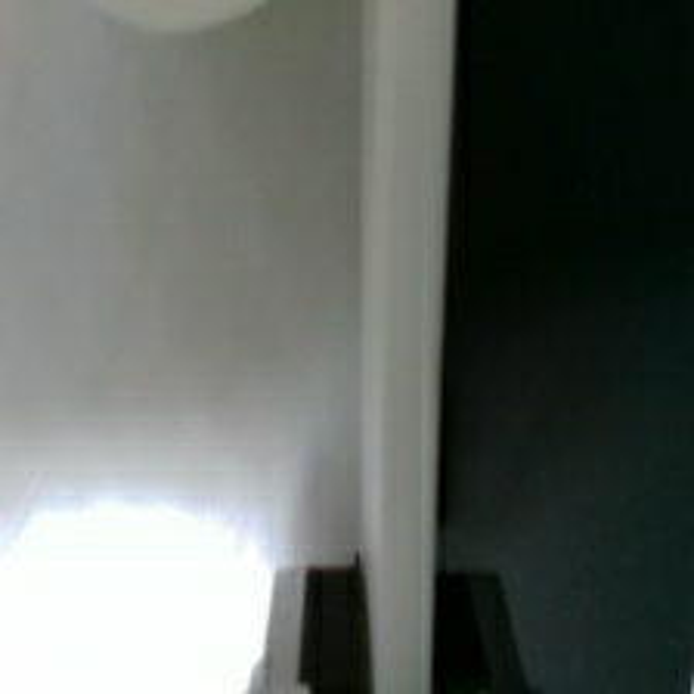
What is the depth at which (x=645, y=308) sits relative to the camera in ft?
0.31
